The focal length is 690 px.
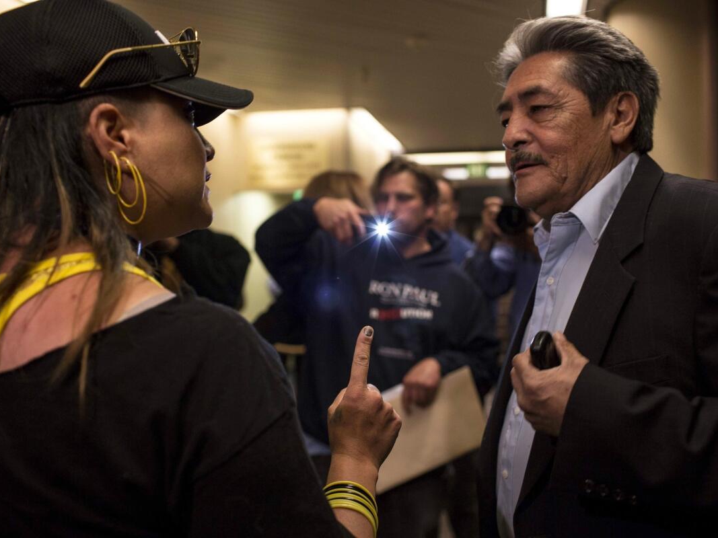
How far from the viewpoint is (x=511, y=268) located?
2978 mm

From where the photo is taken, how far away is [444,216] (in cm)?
341

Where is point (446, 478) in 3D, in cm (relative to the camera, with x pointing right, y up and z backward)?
(31, -73, -242)

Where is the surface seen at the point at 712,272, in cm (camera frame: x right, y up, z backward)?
(52, 0, -102)

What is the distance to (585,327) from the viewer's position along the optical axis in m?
1.12

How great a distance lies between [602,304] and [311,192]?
1.14 meters

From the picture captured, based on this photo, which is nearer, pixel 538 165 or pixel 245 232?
pixel 538 165

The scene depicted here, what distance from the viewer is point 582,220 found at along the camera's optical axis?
1.27 m

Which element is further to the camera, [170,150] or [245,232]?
[245,232]

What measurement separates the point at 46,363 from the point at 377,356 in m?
1.53

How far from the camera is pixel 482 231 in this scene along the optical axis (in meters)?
3.10

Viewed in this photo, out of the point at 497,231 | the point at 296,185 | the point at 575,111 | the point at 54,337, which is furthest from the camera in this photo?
the point at 497,231

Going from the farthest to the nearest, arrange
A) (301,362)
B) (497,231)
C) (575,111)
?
(497,231) → (301,362) → (575,111)

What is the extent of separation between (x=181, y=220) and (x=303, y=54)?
104 cm

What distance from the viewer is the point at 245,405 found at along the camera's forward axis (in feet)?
2.15

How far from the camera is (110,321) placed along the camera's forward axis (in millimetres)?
657

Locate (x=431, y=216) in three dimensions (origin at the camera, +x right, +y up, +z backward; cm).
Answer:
(26, 19, -247)

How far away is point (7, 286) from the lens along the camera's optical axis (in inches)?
26.5

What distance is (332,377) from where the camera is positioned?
6.41ft

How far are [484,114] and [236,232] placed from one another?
87 cm

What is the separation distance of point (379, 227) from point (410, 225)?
0.50 feet

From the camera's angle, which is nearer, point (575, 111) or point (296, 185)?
point (575, 111)

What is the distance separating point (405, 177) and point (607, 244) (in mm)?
1256
